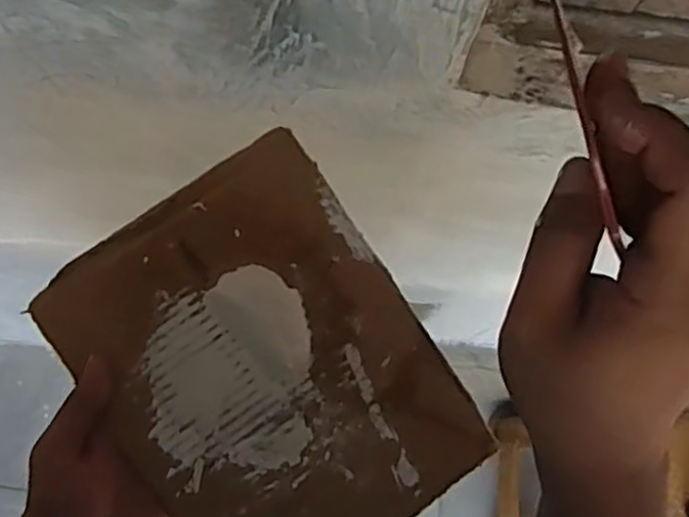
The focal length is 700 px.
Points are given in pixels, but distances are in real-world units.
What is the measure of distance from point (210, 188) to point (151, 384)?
121mm

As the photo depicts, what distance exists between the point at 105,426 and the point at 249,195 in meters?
0.16

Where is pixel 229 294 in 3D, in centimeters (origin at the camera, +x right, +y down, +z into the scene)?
(-6.8, 2.1, 40.9)

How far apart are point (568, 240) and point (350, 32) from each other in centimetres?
17.5

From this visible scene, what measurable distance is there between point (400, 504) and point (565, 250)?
0.23 m

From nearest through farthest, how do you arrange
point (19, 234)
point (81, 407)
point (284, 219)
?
1. point (81, 407)
2. point (284, 219)
3. point (19, 234)

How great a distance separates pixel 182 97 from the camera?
1.468 ft

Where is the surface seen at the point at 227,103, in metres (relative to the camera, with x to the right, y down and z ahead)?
(-0.076, -0.100, 0.449)

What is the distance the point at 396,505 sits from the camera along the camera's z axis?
42.7 cm

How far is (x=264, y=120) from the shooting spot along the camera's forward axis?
1.498 ft

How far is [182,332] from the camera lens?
1.327ft

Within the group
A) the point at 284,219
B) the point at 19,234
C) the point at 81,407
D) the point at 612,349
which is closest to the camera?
the point at 612,349

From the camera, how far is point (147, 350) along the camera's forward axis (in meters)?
0.40

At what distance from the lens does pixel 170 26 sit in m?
0.38

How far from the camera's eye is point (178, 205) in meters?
0.41

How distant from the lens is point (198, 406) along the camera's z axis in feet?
1.33

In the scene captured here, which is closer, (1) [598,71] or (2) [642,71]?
(1) [598,71]

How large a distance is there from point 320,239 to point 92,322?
0.14 meters

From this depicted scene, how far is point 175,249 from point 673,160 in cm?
27.0

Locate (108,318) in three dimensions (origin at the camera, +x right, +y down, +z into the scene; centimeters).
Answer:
(-13.8, 3.5, 39.5)

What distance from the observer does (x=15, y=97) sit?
0.47 metres

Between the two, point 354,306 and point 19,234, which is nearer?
point 354,306
